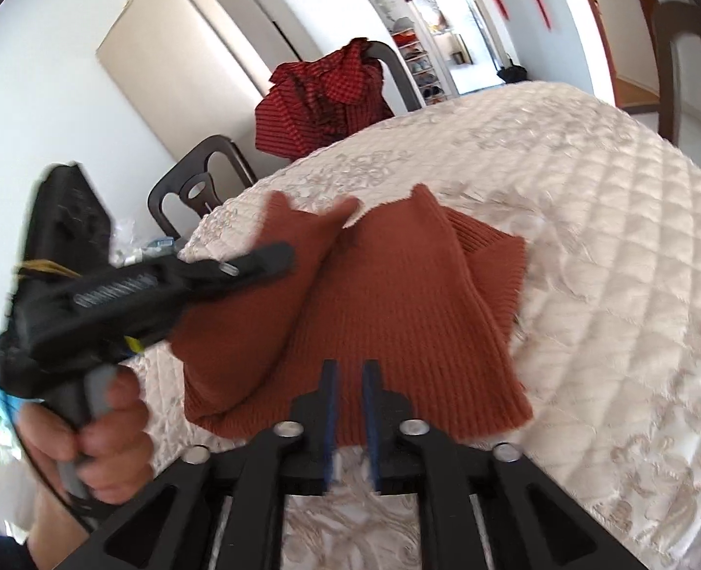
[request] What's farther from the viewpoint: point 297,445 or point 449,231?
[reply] Point 449,231 is farther.
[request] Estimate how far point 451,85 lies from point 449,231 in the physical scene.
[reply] I'd say 328 centimetres.
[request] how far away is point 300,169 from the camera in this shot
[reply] 53 centimetres, roughly.
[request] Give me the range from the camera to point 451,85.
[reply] The depth is 253 centimetres.
